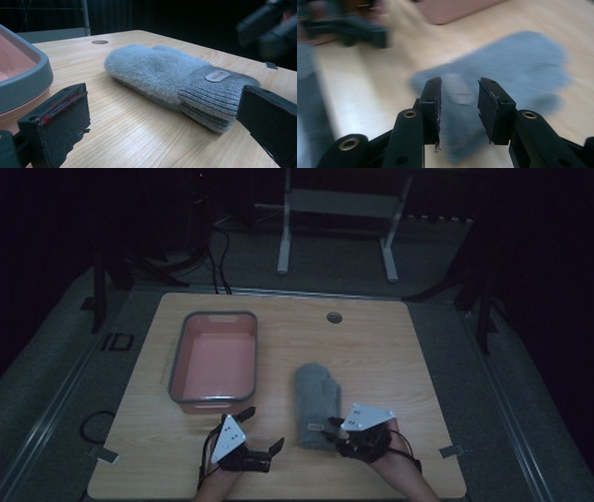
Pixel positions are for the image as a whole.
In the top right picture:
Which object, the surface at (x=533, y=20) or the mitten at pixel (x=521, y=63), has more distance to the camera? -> the surface at (x=533, y=20)
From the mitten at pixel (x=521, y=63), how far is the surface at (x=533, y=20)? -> 13.2 cm
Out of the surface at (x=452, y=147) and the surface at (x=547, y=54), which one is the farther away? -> the surface at (x=547, y=54)
